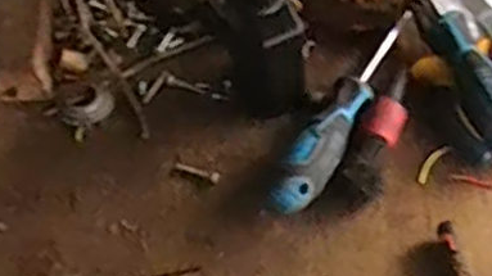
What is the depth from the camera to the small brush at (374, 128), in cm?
55.9
